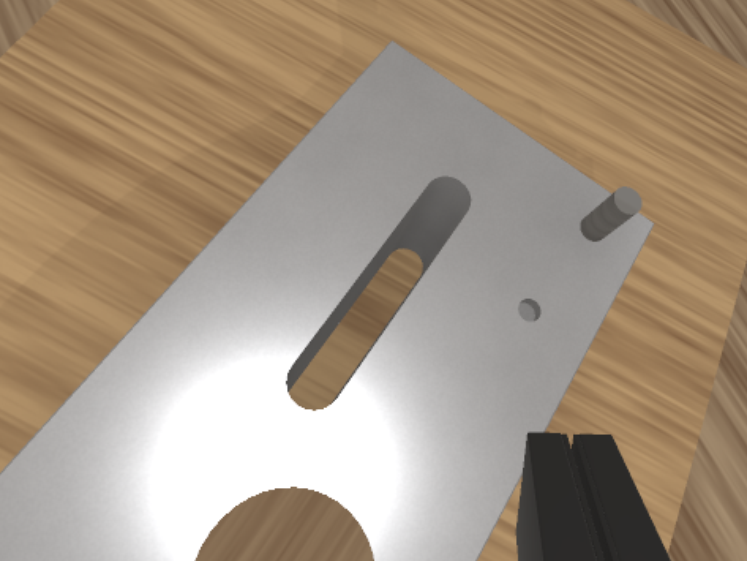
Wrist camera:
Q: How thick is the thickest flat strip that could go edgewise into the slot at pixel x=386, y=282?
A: 13 mm
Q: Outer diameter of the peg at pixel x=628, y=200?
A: 8 mm
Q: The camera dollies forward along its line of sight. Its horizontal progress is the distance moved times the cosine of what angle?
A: 70 deg
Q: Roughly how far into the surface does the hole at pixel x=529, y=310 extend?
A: 4 mm
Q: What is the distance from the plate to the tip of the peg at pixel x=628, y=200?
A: 20 mm
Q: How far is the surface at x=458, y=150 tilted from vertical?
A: 90 deg
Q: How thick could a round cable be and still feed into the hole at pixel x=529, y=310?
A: 6 mm
